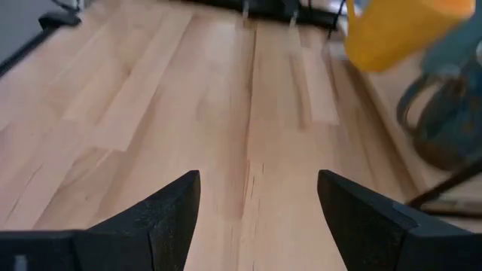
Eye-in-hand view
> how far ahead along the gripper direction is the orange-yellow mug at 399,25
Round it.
18 cm ahead.
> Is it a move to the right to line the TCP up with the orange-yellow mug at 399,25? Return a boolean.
True
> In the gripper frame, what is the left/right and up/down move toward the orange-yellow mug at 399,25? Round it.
Shift 16 cm right and 8 cm up.
